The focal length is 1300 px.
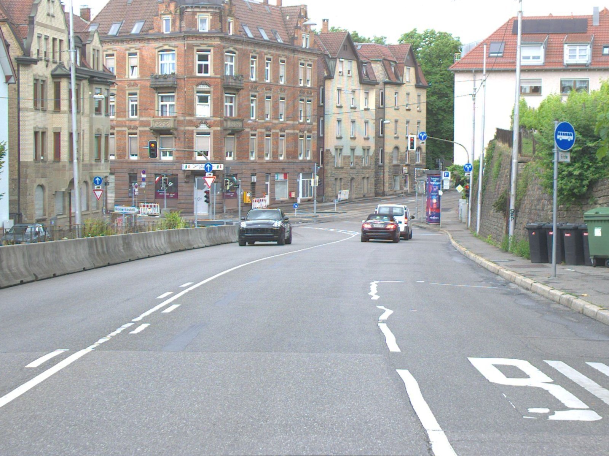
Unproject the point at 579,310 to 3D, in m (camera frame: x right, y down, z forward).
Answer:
(4.34, 1.29, 20.52)

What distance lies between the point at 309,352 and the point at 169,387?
2.73 metres

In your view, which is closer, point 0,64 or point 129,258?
point 129,258

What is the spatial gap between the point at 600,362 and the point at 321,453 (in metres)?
6.10

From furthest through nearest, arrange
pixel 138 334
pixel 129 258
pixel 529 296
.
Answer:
pixel 129 258, pixel 529 296, pixel 138 334

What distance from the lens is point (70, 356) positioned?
1292cm

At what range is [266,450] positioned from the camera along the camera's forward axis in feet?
26.3

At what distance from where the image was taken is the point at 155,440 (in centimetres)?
822

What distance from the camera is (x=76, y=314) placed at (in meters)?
18.4

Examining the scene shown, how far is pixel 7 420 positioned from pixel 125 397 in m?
1.33

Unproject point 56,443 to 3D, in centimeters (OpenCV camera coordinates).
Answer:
(-154, 134, 814)

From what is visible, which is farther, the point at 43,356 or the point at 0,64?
the point at 0,64

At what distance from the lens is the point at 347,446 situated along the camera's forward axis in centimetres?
823

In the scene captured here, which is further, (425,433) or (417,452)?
(425,433)

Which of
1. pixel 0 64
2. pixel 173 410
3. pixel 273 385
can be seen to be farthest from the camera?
pixel 0 64

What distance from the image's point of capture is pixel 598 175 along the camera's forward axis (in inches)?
1324

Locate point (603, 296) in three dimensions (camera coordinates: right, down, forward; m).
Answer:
(4.87, 1.12, 21.21)

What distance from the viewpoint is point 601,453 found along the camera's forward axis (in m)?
8.03

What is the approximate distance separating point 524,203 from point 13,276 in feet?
72.2

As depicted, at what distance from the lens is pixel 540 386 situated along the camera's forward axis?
1111cm

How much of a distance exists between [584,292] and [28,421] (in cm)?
1459

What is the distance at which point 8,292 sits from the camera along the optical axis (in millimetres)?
24352

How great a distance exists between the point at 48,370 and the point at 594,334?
292 inches
